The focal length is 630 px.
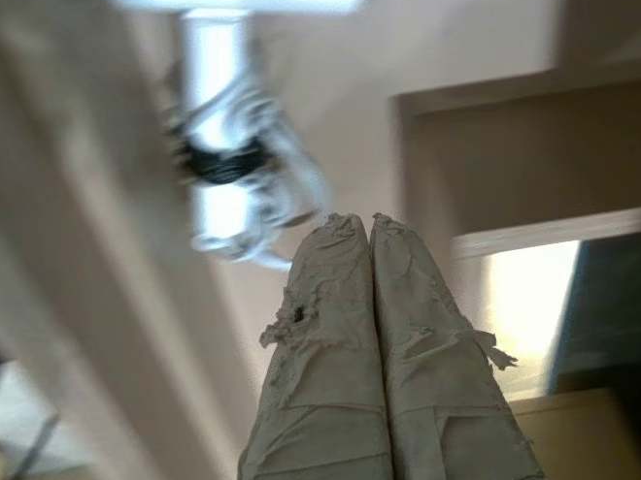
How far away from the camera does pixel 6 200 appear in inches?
8.90

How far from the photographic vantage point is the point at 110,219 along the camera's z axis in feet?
0.997

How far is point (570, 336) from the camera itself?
0.620 m

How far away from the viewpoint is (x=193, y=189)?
39.6 centimetres

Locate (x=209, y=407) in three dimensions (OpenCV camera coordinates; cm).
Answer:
(-7.6, 11.6, 42.4)

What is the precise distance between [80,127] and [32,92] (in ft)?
0.090

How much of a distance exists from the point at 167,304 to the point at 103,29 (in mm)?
149

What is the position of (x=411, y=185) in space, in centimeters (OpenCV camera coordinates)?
(6.4, -3.8, 44.8)

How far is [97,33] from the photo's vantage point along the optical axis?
307mm

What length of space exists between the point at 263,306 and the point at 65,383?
286 millimetres

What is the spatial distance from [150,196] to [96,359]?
0.105 metres

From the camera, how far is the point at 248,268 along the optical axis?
495mm

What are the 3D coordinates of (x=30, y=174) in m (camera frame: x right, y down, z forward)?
(-0.114, -0.026, 0.246)

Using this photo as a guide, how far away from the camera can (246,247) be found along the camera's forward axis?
0.421 metres

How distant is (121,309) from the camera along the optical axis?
0.315 m

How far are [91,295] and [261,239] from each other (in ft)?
0.521

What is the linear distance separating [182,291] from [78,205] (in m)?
0.114

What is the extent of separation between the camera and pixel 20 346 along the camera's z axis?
234mm
